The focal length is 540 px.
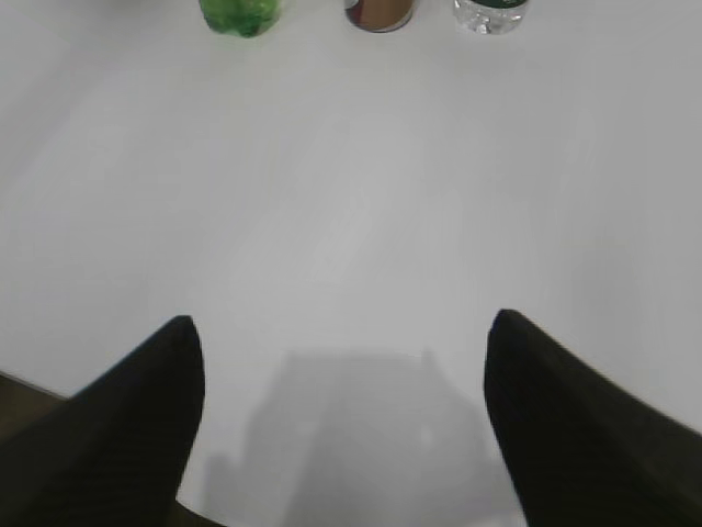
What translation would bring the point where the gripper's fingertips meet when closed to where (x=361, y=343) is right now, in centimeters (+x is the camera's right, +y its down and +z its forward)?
(0.5, 2.3, 14.1)

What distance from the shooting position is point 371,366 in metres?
0.256

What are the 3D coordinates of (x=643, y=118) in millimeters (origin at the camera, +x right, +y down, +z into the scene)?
(184, -80, 345)

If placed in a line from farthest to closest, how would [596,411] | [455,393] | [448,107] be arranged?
[448,107] > [455,393] > [596,411]

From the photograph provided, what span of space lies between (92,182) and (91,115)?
0.055 m

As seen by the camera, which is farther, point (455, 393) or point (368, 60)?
point (368, 60)

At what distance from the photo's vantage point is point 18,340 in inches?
10.26

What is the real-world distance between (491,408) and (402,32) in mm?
330

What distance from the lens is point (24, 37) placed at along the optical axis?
38.0 cm

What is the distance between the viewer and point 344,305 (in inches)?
10.74

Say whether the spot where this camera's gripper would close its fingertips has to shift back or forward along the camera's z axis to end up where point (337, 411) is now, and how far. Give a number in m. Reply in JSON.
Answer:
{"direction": "forward", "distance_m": 0.124}

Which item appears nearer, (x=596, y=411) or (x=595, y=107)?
(x=596, y=411)

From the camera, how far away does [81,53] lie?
0.372 meters

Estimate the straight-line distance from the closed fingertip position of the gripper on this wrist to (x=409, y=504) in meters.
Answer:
0.135

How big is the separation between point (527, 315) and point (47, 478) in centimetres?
24.1

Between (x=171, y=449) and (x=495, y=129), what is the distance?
289 millimetres

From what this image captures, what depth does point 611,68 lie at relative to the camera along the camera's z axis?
1.213 feet

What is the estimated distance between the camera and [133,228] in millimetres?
296

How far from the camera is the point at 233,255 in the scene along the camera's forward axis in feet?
0.944

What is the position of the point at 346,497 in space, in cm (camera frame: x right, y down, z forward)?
(-0.3, 10.6, 22.6)

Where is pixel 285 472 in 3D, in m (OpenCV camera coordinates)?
(-0.029, 0.098, 0.231)

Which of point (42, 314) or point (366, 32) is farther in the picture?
point (366, 32)

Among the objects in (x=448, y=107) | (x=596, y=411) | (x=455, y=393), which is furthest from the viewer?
(x=448, y=107)

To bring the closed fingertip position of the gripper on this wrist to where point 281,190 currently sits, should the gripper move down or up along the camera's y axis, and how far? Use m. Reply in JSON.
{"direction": "up", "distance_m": 0.056}

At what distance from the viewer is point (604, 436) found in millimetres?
73

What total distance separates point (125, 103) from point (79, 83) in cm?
3.8

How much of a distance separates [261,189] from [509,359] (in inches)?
9.03
